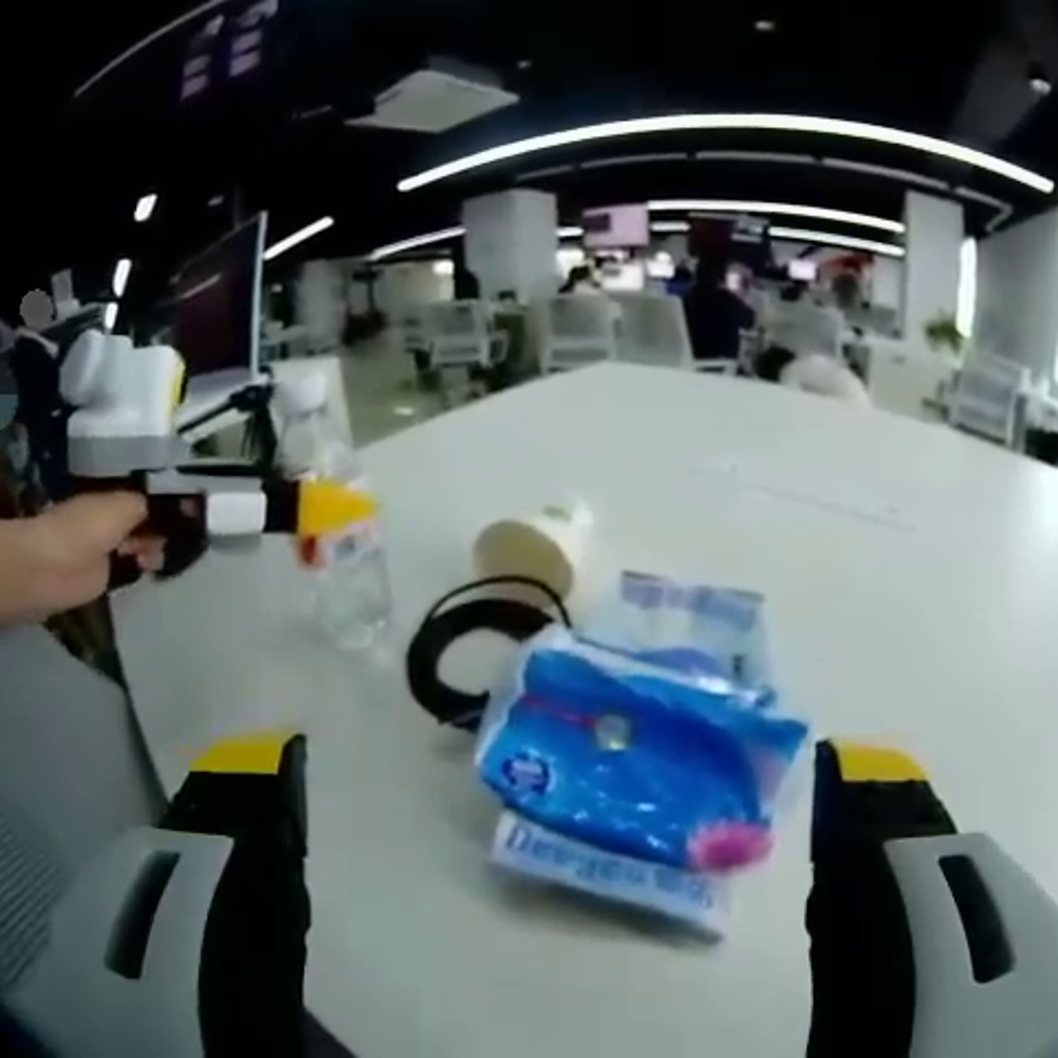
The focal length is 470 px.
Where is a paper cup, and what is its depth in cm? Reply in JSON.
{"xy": [541, 545], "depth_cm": 30.1}
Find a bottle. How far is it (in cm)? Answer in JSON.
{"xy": [344, 563], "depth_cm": 26.5}
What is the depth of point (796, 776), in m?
0.196
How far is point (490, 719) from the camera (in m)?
0.187
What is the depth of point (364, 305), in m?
5.097
